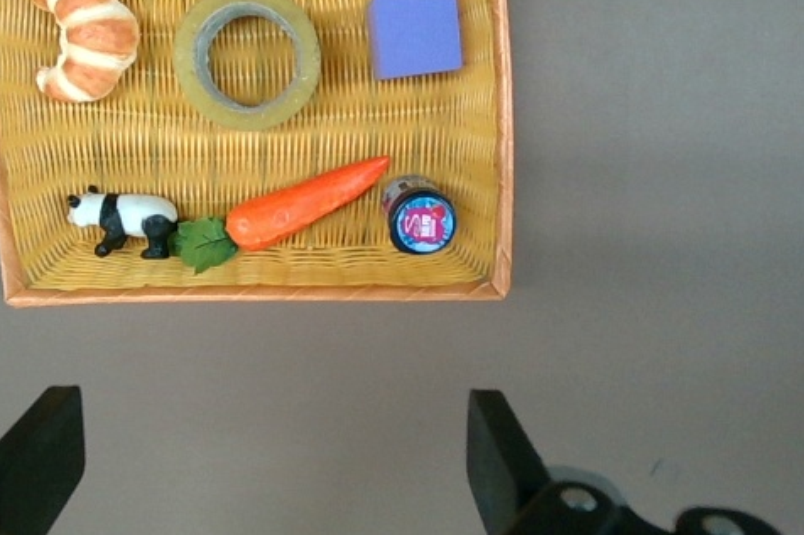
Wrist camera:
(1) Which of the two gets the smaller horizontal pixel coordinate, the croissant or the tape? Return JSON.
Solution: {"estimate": "the croissant"}
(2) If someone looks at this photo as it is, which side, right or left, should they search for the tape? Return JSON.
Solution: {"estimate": "left"}
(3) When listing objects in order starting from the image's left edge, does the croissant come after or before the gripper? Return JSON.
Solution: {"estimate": "before"}
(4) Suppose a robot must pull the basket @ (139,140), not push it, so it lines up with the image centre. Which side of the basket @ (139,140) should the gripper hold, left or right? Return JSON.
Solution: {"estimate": "right"}
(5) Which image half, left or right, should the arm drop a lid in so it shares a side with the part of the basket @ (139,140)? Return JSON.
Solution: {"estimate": "left"}
